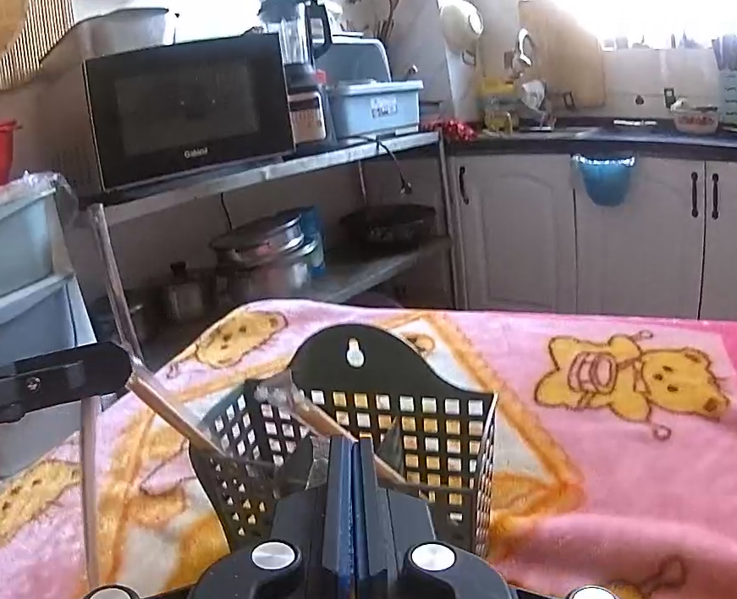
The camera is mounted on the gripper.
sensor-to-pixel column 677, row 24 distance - 5 ft
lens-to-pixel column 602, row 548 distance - 1 ft
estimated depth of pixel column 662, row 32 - 5 ft
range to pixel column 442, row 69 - 6 ft
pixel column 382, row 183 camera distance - 6 ft
